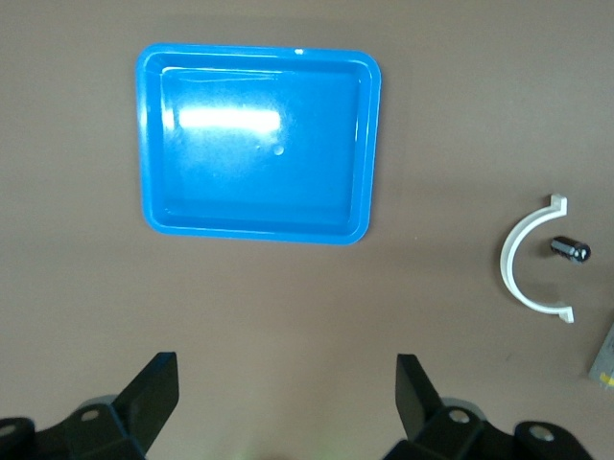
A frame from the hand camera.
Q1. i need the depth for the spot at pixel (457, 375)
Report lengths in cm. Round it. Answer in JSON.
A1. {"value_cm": 62}

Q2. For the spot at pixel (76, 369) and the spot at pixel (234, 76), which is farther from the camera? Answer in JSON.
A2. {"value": "spot at pixel (76, 369)"}

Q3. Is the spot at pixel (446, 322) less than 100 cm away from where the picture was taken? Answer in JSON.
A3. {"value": true}

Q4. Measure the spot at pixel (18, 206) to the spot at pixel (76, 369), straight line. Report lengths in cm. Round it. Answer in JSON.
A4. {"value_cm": 29}

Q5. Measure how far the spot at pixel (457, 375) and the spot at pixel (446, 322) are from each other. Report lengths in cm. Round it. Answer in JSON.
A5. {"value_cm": 10}

